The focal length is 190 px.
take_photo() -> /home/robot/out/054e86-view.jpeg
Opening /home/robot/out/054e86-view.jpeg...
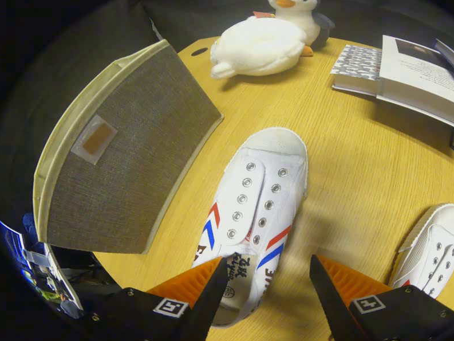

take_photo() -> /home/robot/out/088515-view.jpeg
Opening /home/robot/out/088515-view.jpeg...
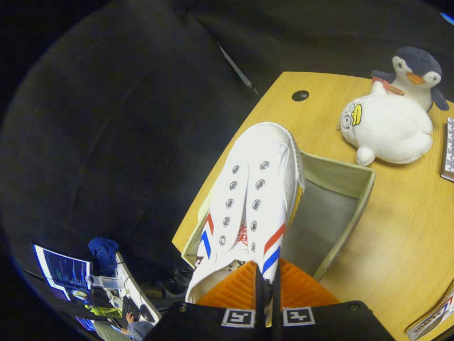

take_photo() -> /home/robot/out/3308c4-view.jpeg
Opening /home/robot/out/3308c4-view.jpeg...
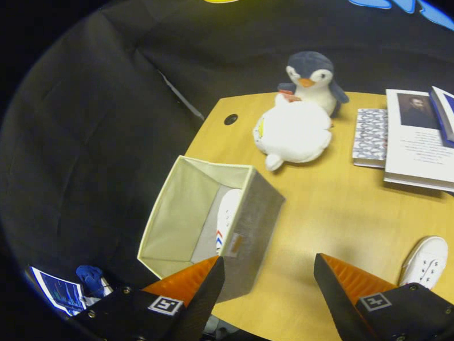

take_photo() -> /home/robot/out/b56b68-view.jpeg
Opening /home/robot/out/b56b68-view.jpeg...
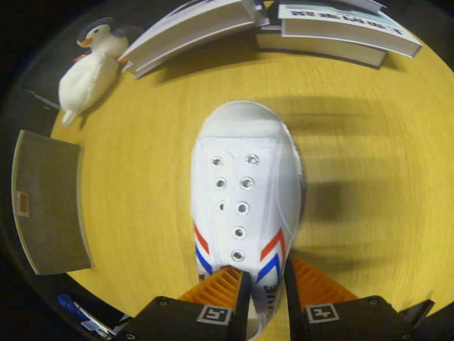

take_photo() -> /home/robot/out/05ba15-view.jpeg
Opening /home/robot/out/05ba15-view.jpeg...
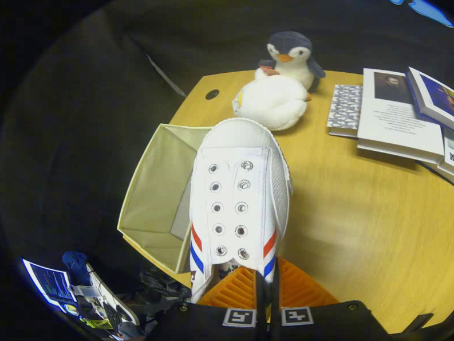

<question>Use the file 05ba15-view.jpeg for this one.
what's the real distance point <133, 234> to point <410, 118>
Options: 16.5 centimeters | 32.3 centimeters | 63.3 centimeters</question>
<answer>63.3 centimeters</answer>
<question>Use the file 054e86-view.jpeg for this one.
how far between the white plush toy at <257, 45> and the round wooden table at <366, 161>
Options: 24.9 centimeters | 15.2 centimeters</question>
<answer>24.9 centimeters</answer>
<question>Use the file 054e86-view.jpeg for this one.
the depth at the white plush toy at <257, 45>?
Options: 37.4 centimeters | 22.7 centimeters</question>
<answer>22.7 centimeters</answer>
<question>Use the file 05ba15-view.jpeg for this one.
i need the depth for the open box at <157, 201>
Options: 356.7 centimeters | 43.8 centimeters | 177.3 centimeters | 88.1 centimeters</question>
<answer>43.8 centimeters</answer>
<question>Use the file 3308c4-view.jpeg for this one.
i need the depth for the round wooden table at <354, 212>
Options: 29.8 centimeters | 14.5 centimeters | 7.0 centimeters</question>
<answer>29.8 centimeters</answer>
